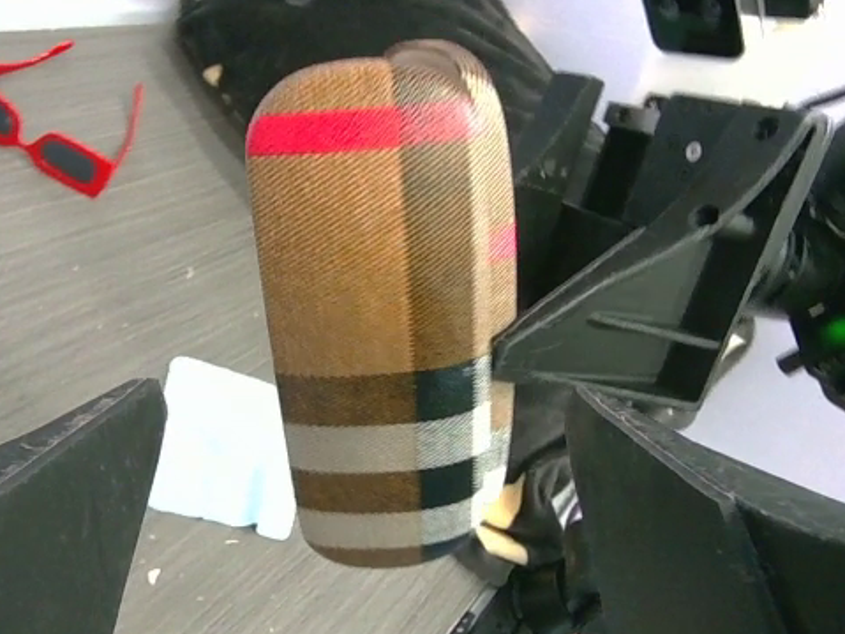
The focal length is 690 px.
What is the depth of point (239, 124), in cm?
79.3
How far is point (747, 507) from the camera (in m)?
0.081
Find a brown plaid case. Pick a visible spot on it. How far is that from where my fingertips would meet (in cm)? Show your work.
Where the fingertips would meet: pixel (362, 395), depth ≈ 14.9 cm
Brown plaid case: pixel (378, 156), depth ≈ 16.8 cm
Forward = object depth − fingertip depth = 16.8 − 14.9 = 1.9 cm
Right of the fingertips ≈ 0.4 cm
Down from the fingertips ≈ -5.6 cm
Distance = √(forward² + right² + down²) = √(1.9² + 0.4² + (-5.6)²) = 5.9 cm
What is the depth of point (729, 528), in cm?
8.2
